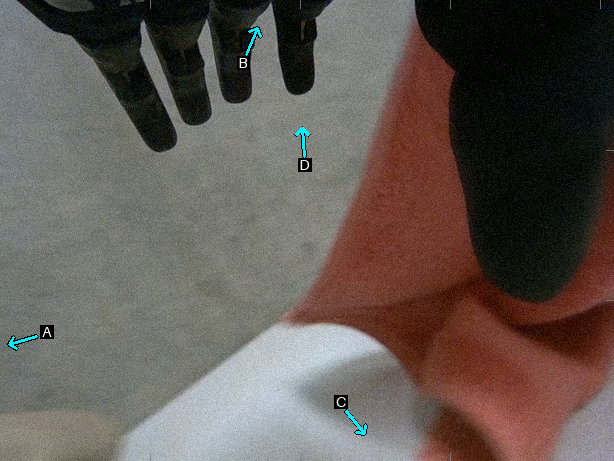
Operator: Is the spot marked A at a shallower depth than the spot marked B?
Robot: Yep
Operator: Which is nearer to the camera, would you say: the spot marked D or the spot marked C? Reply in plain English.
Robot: The spot marked C.
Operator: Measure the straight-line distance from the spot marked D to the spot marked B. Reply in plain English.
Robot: About 192 millimeters apart.
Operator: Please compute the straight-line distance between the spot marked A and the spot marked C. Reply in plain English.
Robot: I get 425 millimeters.
